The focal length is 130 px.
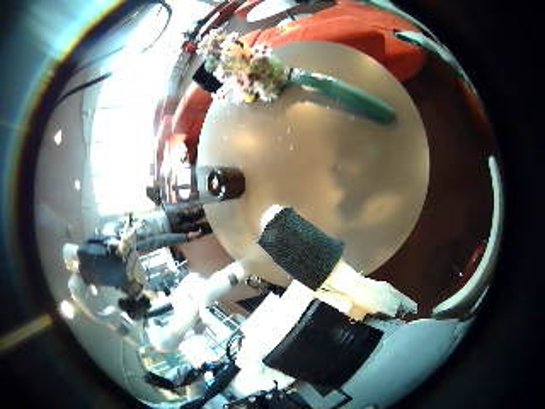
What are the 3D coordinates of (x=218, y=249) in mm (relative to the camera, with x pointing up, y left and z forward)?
(-905, 920, 2235)

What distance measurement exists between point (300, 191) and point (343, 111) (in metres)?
0.223

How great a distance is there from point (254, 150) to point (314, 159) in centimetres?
19.6

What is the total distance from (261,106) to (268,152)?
161 millimetres

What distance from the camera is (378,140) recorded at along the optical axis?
19.7 centimetres

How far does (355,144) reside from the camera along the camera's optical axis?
230 millimetres

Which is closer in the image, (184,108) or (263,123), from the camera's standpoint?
(263,123)

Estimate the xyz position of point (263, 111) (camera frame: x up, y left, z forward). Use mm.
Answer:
(282, 16, 354)

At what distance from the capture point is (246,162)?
16.81 inches

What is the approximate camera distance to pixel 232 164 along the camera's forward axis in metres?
0.469

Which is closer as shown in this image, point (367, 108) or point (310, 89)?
point (367, 108)

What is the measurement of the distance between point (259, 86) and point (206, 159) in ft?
1.390

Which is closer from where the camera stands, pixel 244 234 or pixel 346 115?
pixel 346 115

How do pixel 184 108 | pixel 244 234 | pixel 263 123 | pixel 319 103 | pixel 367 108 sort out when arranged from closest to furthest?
pixel 367 108 < pixel 319 103 < pixel 263 123 < pixel 244 234 < pixel 184 108

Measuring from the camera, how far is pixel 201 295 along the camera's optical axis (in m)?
0.392

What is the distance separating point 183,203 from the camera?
0.300m

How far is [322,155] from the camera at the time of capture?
0.279 meters

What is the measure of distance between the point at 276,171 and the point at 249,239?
0.896 ft

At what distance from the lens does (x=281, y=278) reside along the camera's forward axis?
41.0cm

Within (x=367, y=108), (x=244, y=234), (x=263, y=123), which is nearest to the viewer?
(x=367, y=108)

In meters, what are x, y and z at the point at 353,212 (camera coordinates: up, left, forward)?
(-0.024, -0.191, 0.255)

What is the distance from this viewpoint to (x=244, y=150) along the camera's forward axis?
42.4 cm

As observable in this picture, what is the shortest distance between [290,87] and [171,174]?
0.395 m
